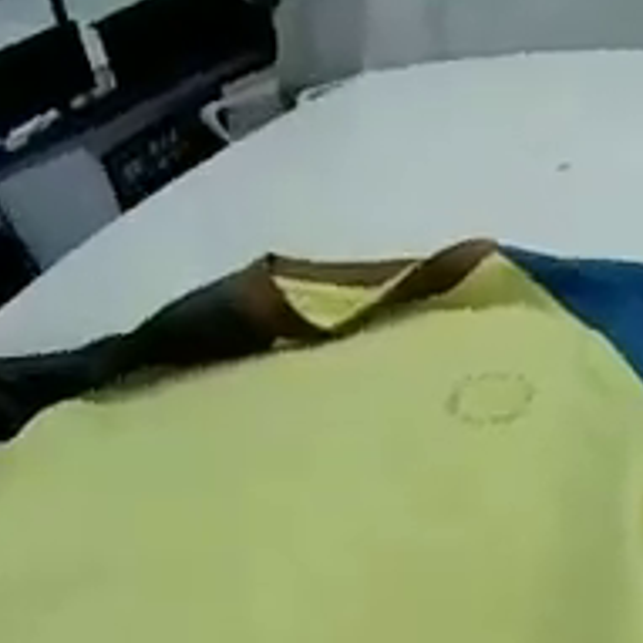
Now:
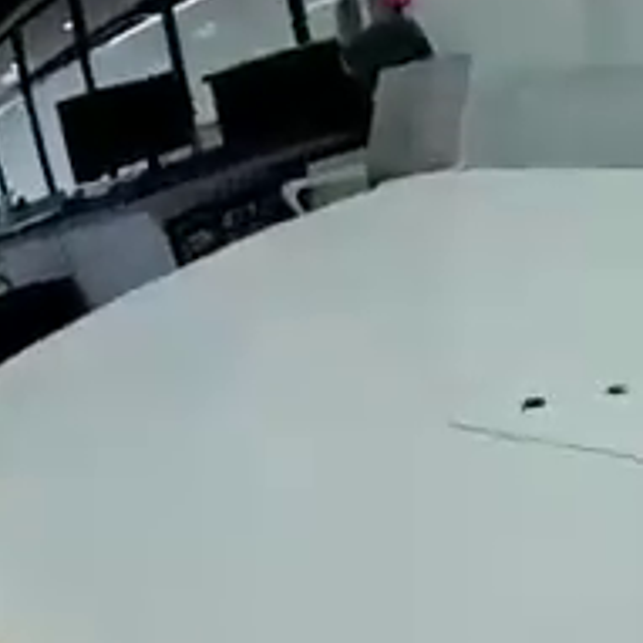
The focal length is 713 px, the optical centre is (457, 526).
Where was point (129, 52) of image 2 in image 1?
out of view
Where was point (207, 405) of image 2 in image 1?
[348, 196]
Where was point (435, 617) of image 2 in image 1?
[565, 230]
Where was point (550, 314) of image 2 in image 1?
[545, 134]
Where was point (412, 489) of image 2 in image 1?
[519, 201]
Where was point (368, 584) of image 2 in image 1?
[523, 227]
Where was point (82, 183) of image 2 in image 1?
out of view
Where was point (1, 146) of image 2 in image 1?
out of view
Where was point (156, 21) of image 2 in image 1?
out of view
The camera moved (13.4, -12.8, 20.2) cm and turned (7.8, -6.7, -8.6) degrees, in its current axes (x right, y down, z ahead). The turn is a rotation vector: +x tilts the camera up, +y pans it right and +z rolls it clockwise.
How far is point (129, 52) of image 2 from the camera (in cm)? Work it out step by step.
Match in image 1: out of view, so can't triangulate
Depth ≈ 340.8 cm
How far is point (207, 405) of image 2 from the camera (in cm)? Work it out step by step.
Match in image 1: (348, 196)
Lens distortion: too large to triangulate
Depth ≈ 33.4 cm
